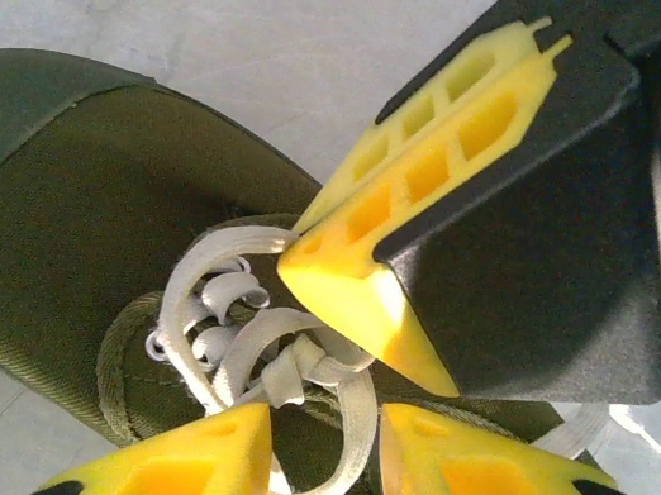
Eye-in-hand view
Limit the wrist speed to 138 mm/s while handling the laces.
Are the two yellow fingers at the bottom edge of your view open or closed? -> Open
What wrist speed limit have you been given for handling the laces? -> The wrist speed limit is 138 mm/s.
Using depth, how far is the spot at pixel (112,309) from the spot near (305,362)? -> 6.3 centimeters
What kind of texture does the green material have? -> Woven, like canvas fabric
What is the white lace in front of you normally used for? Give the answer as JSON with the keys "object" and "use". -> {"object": "white lace", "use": "fastening a shoe"}
